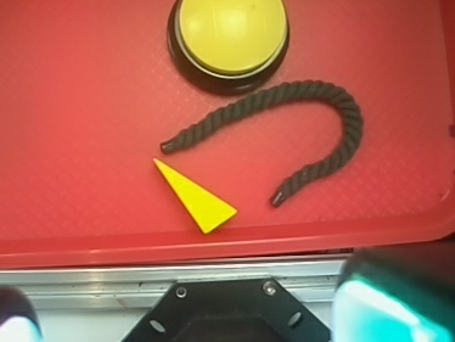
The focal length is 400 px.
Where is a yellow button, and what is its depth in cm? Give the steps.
Location: (231, 26)
Edge pixels: (178, 21), (286, 21)
Apparent size = 286 − 178 = 108 px
Physical size ≈ 7.3 cm
Depth = focal length × physical size ÷ apparent size = 400 × 7.3 ÷ 108 = 27.0 cm
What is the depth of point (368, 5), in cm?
30.6
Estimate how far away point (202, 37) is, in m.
0.268
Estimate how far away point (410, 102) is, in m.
0.304
